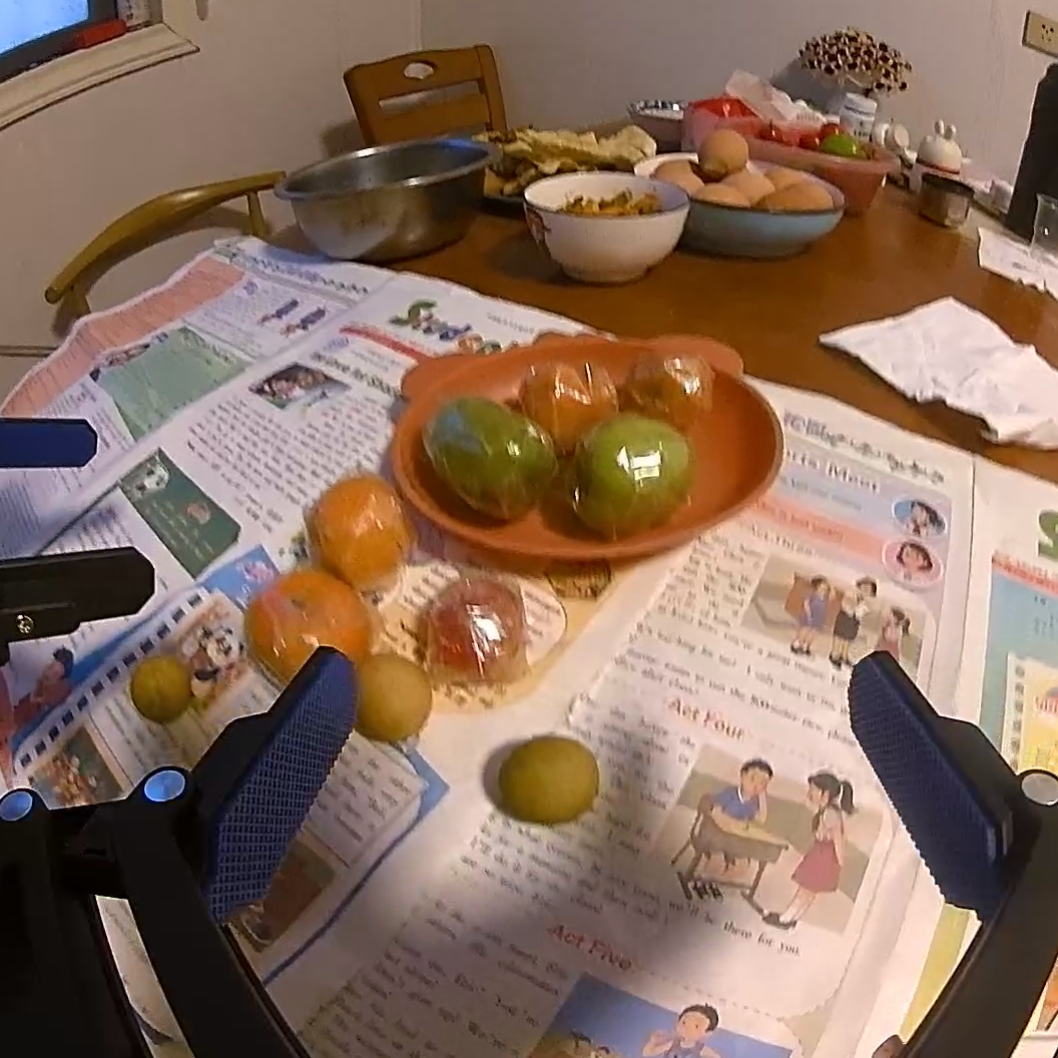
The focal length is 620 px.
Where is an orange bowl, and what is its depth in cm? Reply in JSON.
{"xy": [734, 444], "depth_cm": 26.1}
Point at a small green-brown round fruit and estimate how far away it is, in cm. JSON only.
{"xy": [550, 773], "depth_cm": 14.6}
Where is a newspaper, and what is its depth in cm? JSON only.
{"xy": [739, 923], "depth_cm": 13.3}
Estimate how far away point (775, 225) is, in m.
0.42
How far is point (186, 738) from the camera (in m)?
0.16
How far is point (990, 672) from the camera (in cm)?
19.0
